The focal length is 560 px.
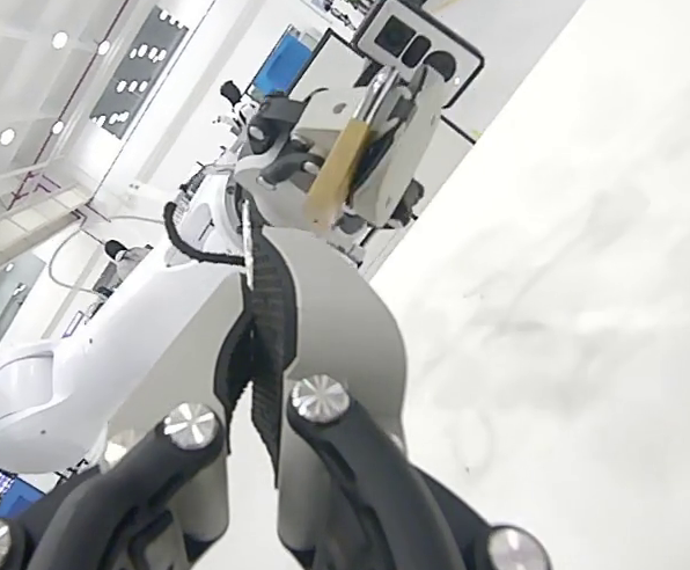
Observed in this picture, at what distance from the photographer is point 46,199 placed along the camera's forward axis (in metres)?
5.717

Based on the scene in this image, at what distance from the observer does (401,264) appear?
0.609 meters

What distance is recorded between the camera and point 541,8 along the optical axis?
3.127m

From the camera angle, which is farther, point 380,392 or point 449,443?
point 449,443

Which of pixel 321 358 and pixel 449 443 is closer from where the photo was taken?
pixel 321 358

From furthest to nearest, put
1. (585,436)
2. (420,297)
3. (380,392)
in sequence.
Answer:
(420,297), (585,436), (380,392)

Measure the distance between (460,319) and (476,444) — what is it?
122 millimetres

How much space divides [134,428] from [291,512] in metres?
0.030

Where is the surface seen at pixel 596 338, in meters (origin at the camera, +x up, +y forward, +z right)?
(-0.025, 0.303, 0.124)

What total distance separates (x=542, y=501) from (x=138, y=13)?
661.7 centimetres

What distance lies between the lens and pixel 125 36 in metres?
5.666

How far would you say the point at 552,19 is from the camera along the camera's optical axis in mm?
2888

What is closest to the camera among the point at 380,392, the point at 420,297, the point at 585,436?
the point at 380,392

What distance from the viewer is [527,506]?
0.895 feet

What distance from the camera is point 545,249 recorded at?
1.282 feet

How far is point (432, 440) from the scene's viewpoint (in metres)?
0.369

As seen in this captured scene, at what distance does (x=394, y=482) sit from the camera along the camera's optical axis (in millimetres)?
79

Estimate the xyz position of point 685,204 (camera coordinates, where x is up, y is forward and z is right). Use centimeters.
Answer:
(4.2, 30.8, 17.0)

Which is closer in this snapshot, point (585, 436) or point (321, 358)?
point (321, 358)

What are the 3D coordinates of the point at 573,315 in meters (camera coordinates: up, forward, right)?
(-0.015, 0.329, 0.124)

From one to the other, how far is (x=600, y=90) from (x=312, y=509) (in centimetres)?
45.2

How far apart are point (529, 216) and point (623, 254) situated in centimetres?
11.7

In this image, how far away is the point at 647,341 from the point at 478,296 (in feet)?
0.525
